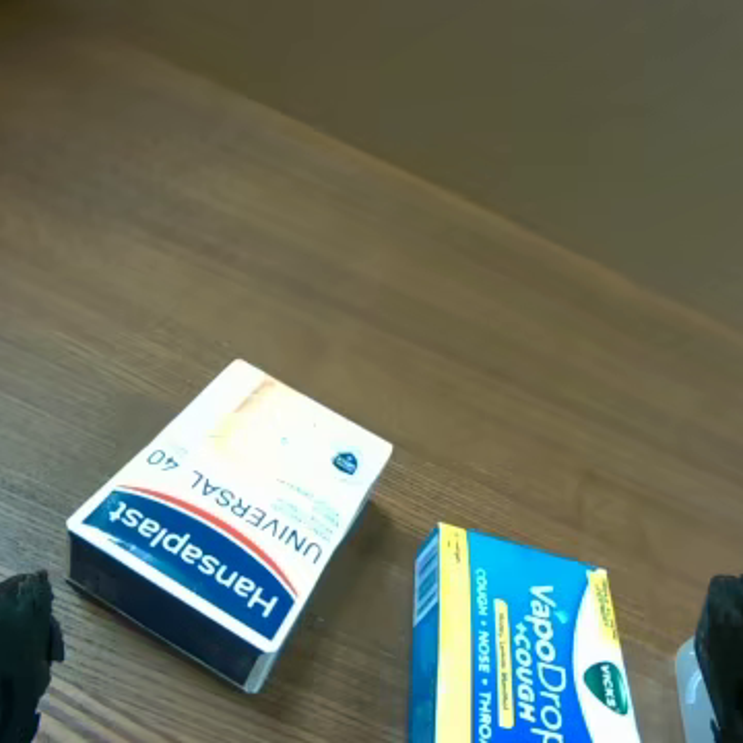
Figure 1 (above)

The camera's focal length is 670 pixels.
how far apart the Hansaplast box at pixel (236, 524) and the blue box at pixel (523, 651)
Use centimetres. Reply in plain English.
A straight line from the Hansaplast box at pixel (236, 524) to the blue box at pixel (523, 651) would be 11.5 cm long.
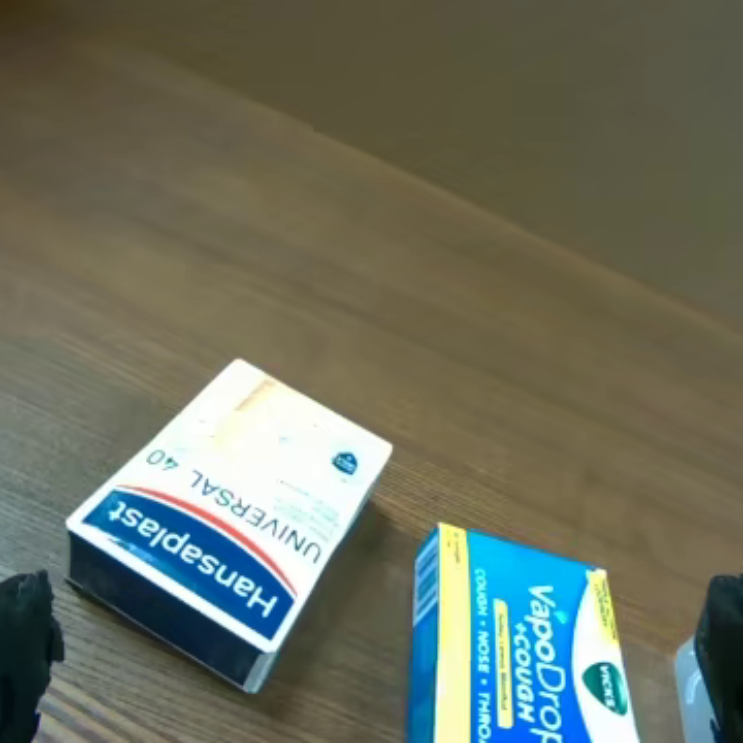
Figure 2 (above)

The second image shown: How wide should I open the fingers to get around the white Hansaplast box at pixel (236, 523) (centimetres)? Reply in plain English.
The physical width of the white Hansaplast box at pixel (236, 523) comes out to 7.8 cm.
